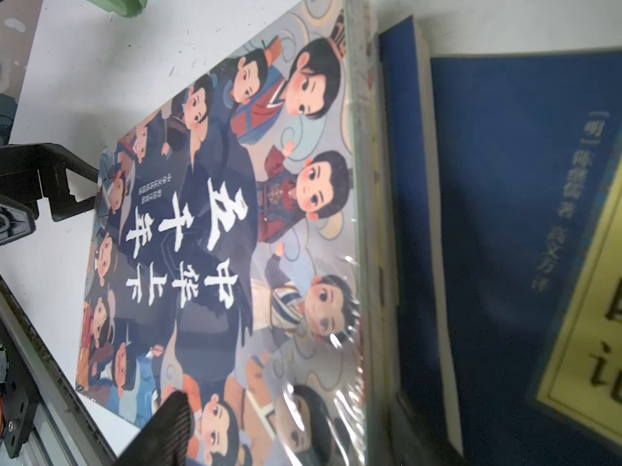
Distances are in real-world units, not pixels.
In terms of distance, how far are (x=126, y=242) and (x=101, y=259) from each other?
1.59 inches

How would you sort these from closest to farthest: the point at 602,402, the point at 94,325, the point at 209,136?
the point at 602,402
the point at 209,136
the point at 94,325

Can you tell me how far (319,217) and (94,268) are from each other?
206 mm

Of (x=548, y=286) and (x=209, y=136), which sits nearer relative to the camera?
(x=548, y=286)

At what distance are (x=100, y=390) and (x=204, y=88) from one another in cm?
18.5

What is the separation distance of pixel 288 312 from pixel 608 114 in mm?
116

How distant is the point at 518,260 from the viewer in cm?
11.5

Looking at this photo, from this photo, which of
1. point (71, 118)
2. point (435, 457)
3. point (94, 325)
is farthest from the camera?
point (71, 118)

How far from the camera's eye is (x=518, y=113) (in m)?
0.120

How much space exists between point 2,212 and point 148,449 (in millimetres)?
204

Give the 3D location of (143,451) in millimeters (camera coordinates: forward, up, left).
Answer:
(69, -44, 36)

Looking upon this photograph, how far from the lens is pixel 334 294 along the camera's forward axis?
102mm

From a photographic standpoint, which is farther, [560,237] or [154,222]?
[154,222]

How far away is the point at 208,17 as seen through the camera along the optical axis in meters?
0.242

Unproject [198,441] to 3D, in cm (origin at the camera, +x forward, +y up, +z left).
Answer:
(13.4, -8.1, 4.7)

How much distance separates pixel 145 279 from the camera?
7.04 inches

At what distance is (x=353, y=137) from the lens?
0.341ft

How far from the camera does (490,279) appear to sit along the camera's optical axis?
0.393 ft

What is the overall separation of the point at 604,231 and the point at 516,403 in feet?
0.188

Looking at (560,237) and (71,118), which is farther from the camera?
(71,118)

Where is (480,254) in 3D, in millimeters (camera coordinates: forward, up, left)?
(122, -7, -61)

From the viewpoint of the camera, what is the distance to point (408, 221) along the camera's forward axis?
0.119 m

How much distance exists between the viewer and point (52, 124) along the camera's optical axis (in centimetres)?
39.8
